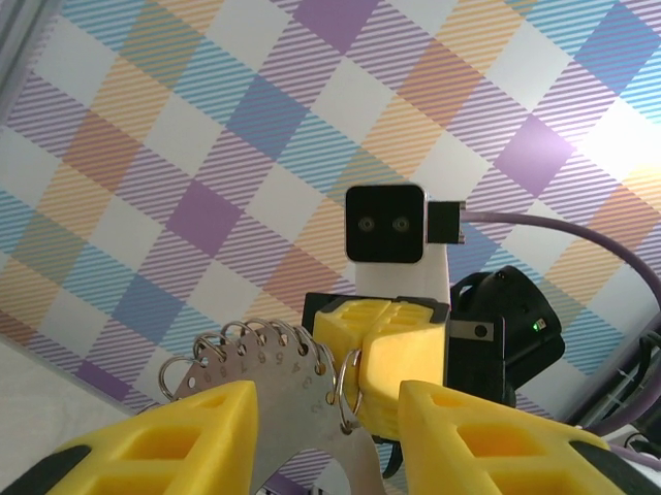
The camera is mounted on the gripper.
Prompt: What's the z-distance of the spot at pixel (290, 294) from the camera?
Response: 25.1 in

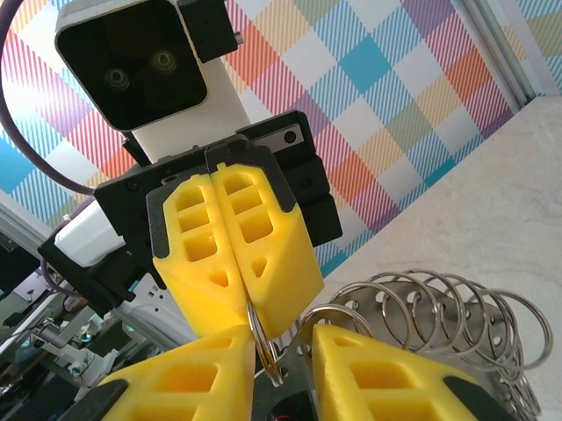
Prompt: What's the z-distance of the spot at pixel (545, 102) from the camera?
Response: 27.9 in

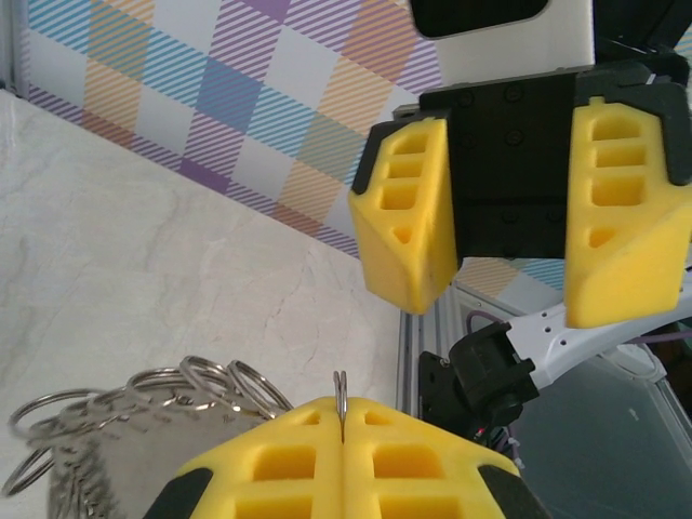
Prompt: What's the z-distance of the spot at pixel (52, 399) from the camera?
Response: 13.7 in

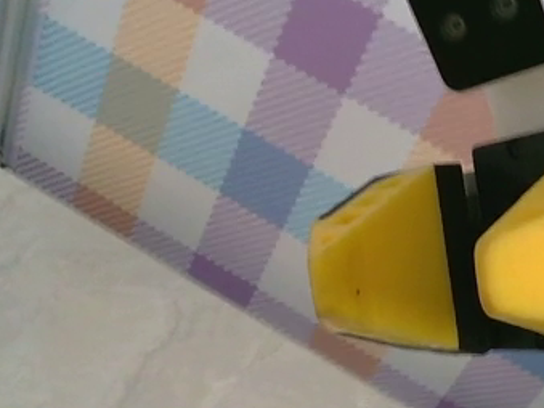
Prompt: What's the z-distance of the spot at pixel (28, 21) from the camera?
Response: 30.3 in

